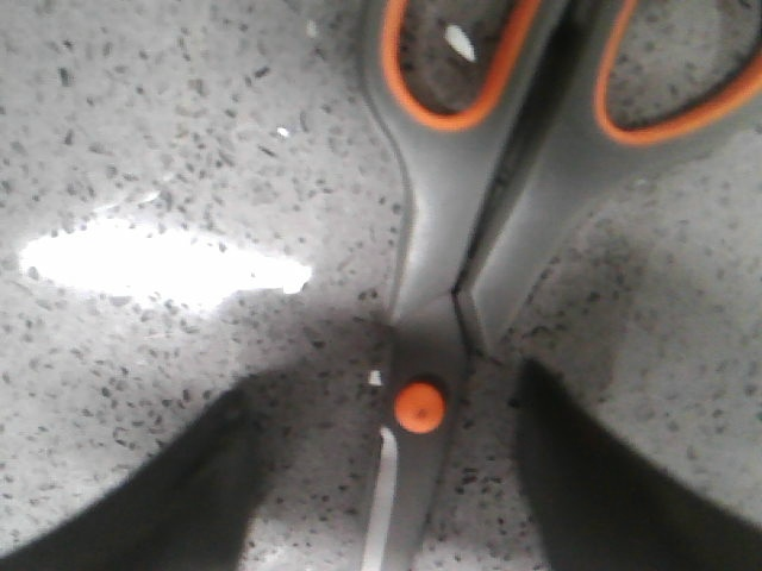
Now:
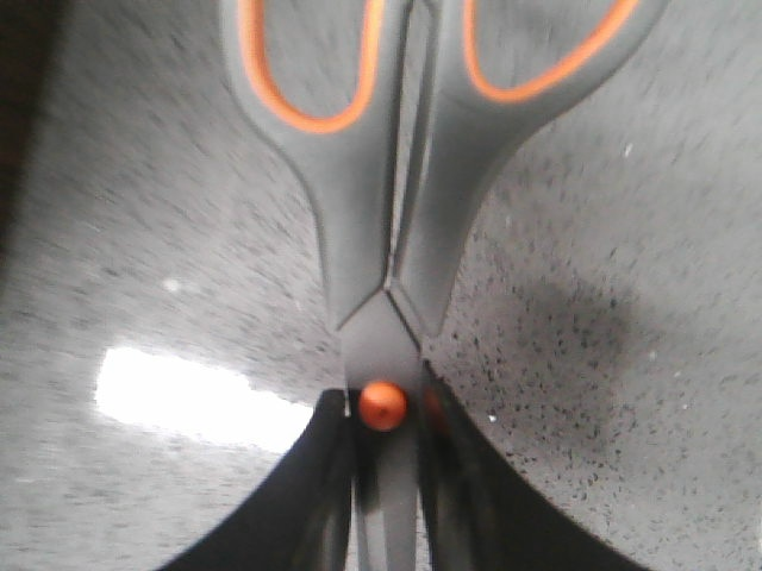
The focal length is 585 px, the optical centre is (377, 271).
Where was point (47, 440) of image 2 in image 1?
out of view
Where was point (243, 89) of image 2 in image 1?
moved
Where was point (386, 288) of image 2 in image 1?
moved
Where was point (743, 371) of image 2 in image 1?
out of view
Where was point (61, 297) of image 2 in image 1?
out of view
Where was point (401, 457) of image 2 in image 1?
moved
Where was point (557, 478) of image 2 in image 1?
out of view
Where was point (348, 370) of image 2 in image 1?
moved
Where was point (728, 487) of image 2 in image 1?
out of view
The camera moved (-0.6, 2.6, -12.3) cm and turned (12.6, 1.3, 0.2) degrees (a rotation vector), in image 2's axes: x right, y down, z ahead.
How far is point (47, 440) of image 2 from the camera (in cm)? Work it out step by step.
Same point in image 1: out of view, so can't triangulate
Estimated depth ≈ 23.1 cm
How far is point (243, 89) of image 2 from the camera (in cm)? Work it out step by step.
Same point in image 1: it moved, so can't triangulate
Estimated depth ≈ 8.0 cm
